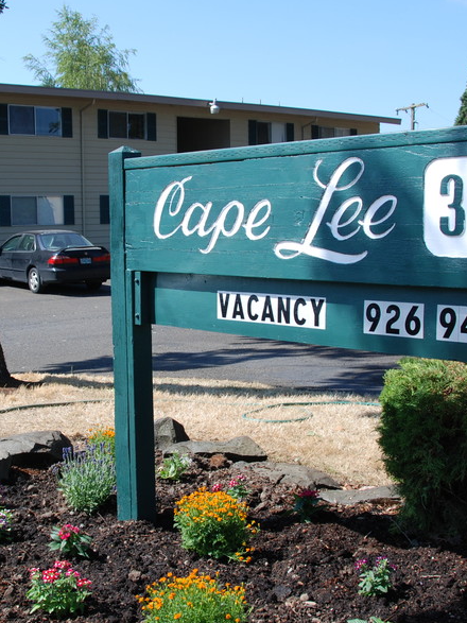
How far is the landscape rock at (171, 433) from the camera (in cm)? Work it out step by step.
Opposite edges: (154, 439), (189, 439)
True size ≈ 24.8 cm
Size in pixels = 189 − 154 = 35 px
Focal length ≈ 860 px
Depth = focal length × true size ÷ size in pixels = 860 × 24.8 ÷ 35 = 609.4 cm
